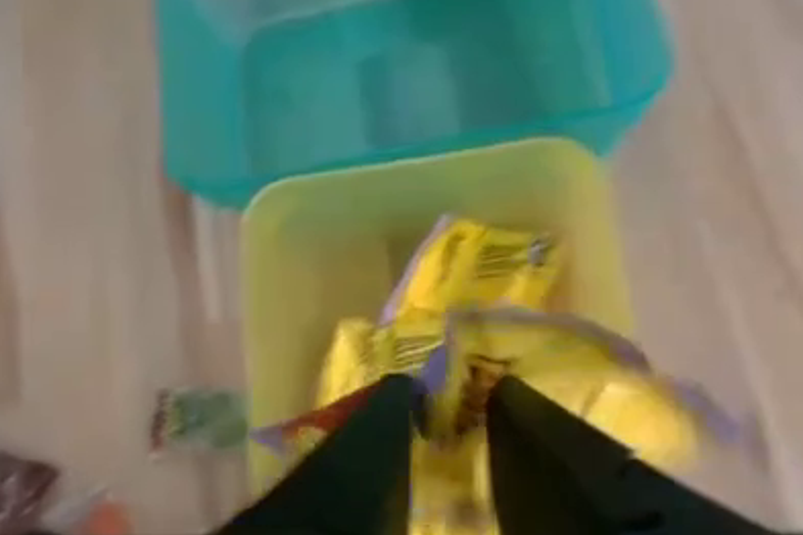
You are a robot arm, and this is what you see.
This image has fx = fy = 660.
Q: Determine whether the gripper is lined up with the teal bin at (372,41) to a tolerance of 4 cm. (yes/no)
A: no
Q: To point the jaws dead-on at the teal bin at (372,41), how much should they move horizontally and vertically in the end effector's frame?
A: left by 2.1 cm, up by 5.5 cm
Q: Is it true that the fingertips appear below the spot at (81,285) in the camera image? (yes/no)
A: yes
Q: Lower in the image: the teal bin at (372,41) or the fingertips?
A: the fingertips
